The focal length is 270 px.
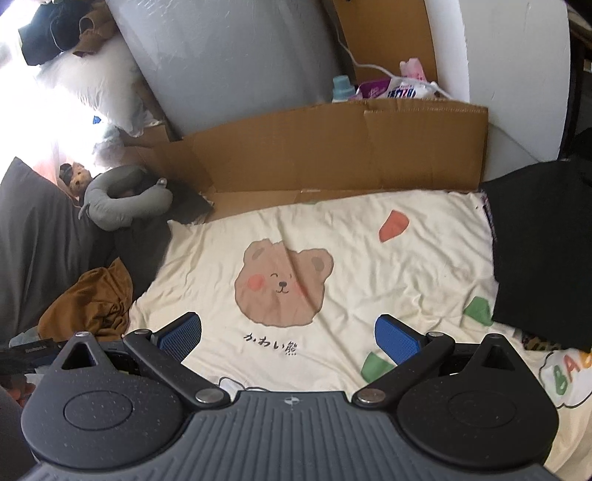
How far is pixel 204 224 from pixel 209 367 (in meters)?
0.416

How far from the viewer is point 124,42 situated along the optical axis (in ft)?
1.747

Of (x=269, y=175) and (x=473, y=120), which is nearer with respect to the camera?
(x=473, y=120)

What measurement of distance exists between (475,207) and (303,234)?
38.8cm

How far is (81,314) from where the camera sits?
0.508 meters

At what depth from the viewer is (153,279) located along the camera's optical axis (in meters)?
0.644

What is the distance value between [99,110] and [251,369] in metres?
0.825

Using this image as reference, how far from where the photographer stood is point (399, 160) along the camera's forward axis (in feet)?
1.791

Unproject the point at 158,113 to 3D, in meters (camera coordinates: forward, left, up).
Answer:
(0.709, 0.422, 0.417)

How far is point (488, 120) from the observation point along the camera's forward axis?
1.226ft

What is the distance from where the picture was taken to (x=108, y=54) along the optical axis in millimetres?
520

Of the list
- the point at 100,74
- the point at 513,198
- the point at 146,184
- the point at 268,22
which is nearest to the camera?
the point at 513,198

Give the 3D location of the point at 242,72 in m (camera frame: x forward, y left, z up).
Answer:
(0.556, 0.124, 0.420)

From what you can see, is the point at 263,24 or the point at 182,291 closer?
the point at 263,24

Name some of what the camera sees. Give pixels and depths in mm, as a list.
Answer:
- bear-print sheet (370, 266): 499 mm

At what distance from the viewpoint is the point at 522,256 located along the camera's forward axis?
0.314m

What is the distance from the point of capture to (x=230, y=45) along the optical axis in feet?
1.646

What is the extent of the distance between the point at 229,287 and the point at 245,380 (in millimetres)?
211
